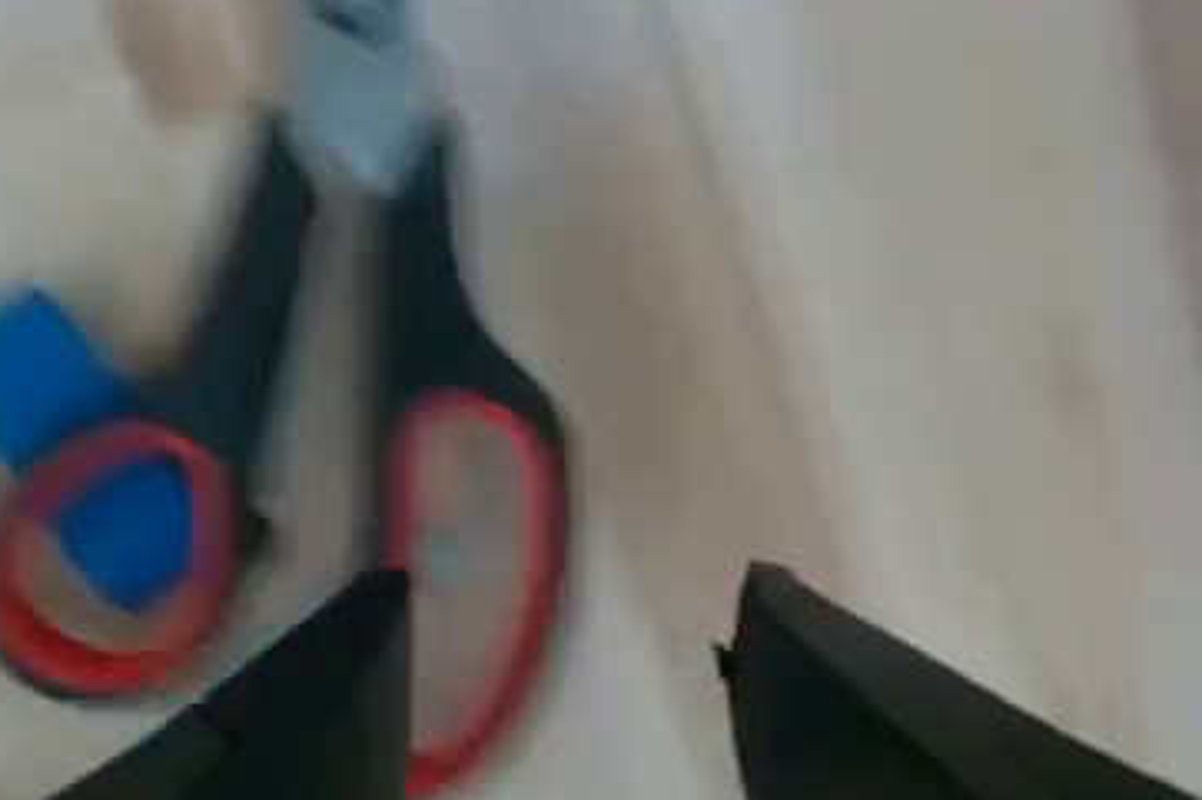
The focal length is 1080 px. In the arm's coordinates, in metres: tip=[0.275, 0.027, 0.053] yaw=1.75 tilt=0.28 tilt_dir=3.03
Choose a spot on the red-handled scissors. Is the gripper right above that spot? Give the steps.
Red-handled scissors: at (459, 509)
Where the gripper would land: (510, 516)
Offset right in the image ~ -0.007 m
Offset up in the image ~ 0.000 m
Image right, in the arm's axes = (cos(yaw), sin(yaw)) = (cos(1.75), sin(1.75)) = (-0.178, 0.984)
Image up, in the arm's axes = (-sin(yaw), cos(yaw)) = (-0.984, -0.178)
Move = offset right * image right + offset up * image up = -0.007 * (-0.178, 0.984) + 0.000 * (-0.984, -0.178) = (0.001, -0.007) m
Goal = tip + move = (0.275, 0.027) + (0.001, -0.007) = (0.276, 0.020) m
Length of the move = sqrt(0.001**2 + (-0.007)**2) = 0.007 m
Lined up (within 0.02 m)? 0.007 < 0.02, so yes
